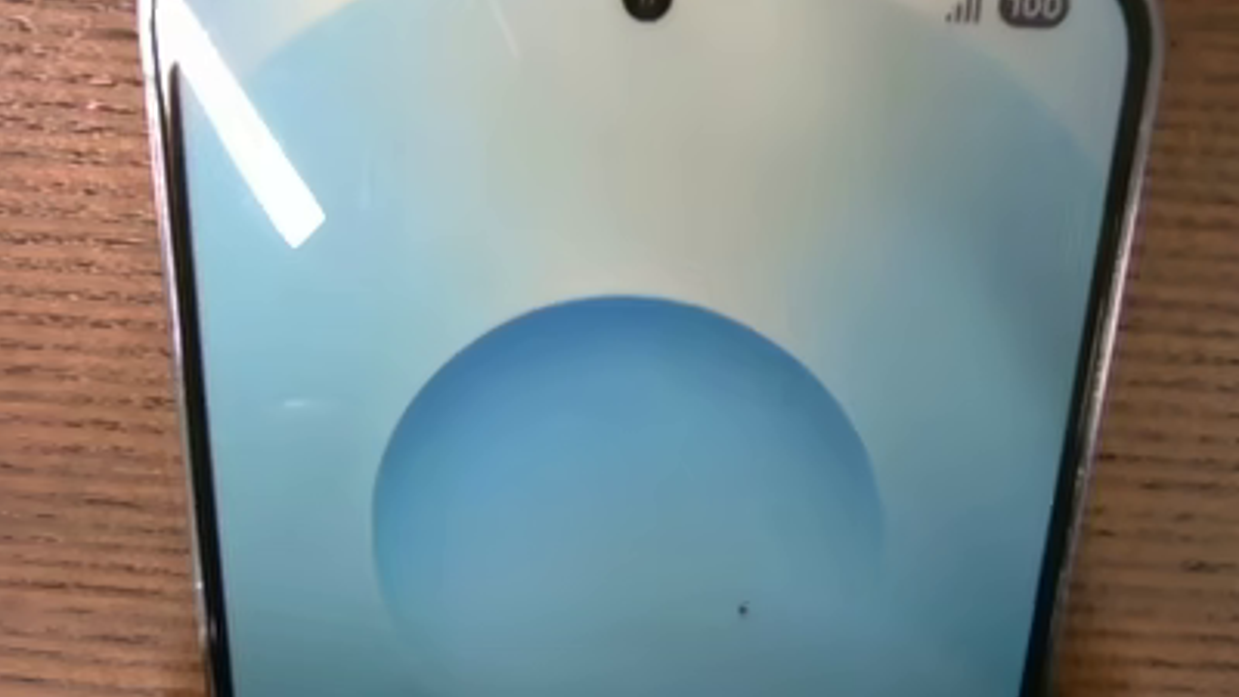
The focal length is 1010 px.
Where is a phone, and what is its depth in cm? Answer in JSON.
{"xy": [645, 190], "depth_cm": 7.8}
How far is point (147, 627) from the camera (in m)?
0.09
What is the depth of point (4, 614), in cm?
9.3
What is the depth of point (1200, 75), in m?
0.08
